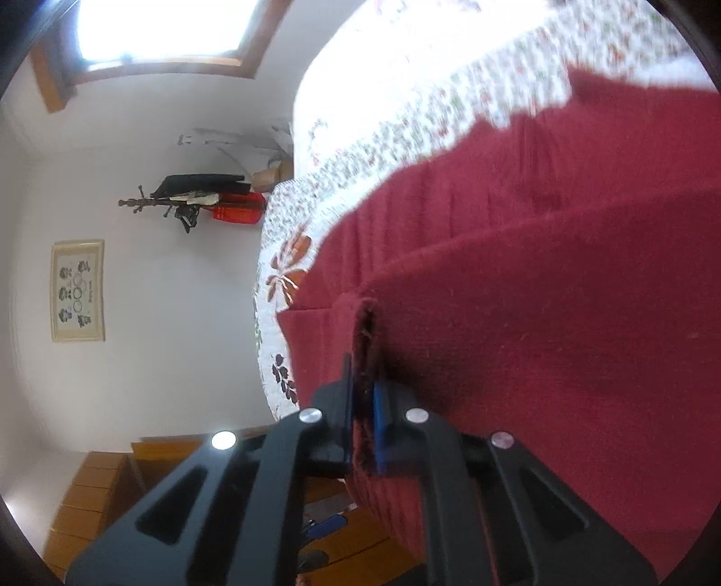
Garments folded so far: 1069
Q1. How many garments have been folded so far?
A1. 1069 garments

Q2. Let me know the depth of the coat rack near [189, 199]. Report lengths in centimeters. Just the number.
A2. 181.3

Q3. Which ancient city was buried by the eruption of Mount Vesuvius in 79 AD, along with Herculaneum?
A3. Pompeii

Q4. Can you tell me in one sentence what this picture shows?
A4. A dark gripper is holding a fold of dark red fabric that is spread over a bed with patterned bedding, in a white-walled room.

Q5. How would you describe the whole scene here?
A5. The view is tilted sideways, showing a white-walled room with a bright wood-framed window and a framed picture on the wall. A large piece of dark red cloth lies on white bedding with floral and leaf patterns, and a dark gripper is pinching part of it. In the background, dark and red items hang from a rack, and there is some wooden furniture.

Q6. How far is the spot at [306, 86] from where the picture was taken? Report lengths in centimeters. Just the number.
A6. 100.1

